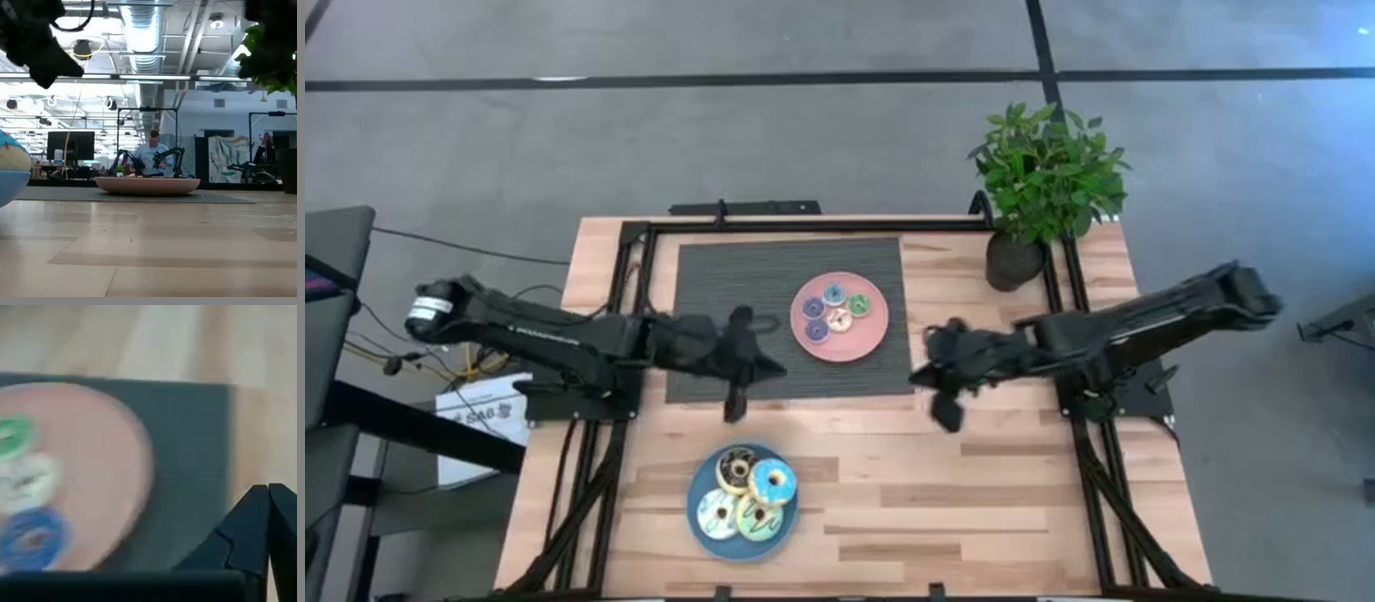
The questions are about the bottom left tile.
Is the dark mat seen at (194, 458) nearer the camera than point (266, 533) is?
nope
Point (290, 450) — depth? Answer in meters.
0.32
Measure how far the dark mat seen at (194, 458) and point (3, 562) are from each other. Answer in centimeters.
16
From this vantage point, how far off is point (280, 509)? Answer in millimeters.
82
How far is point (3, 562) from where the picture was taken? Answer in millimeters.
264
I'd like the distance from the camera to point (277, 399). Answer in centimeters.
36
